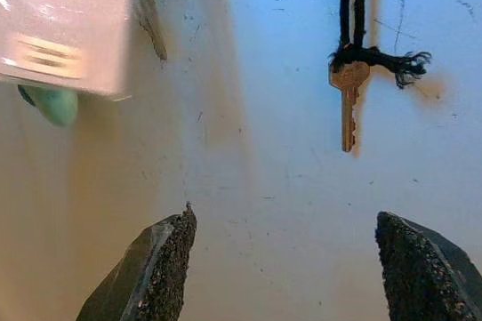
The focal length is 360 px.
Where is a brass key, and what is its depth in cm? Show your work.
Location: (352, 75)
Edges: (349, 64), (349, 151)
Span in the image = 151 - 64 = 87 px
True span ~ 4.3 cm
Distance = focal length * true span / span in the image = 360 * 4.3 / 87 = 17.8 cm
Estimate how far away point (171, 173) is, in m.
0.251
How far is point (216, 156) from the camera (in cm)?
22.8
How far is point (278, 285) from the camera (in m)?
0.245
